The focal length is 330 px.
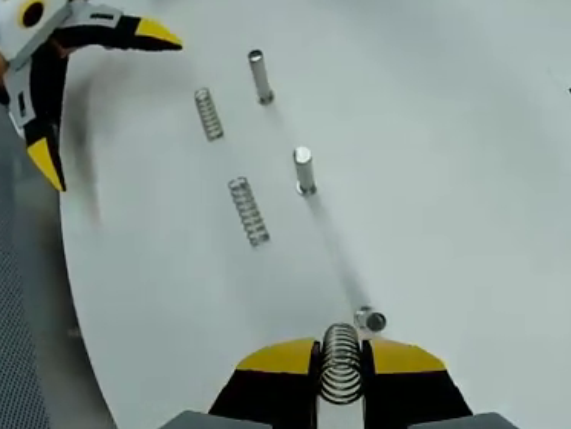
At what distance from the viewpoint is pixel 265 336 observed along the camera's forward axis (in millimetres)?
224

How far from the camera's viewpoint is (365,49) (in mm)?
287

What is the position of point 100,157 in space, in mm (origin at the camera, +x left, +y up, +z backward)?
(190, 54, -287)

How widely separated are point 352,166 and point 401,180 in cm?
4.1

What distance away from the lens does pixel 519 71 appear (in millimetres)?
263

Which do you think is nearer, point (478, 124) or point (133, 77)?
point (478, 124)

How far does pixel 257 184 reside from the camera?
258 mm

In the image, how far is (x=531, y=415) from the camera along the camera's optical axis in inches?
6.74

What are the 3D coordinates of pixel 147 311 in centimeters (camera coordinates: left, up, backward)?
(11.3, -7.9, -23.9)

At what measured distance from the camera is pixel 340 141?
260mm

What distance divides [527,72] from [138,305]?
1.485ft

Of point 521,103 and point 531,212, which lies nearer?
point 531,212

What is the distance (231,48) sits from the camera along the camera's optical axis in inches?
12.04

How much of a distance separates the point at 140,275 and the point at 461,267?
0.26 metres

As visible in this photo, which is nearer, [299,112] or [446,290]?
[446,290]

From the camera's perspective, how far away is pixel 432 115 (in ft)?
0.85

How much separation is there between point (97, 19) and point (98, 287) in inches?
9.43

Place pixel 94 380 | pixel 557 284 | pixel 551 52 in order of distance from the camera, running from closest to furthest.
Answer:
pixel 557 284, pixel 94 380, pixel 551 52

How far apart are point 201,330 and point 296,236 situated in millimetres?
103

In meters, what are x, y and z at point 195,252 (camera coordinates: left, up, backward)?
(0.071, -0.030, -0.248)

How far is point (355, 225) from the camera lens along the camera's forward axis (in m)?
0.24

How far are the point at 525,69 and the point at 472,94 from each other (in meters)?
0.10

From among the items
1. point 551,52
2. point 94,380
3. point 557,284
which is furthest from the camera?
point 551,52
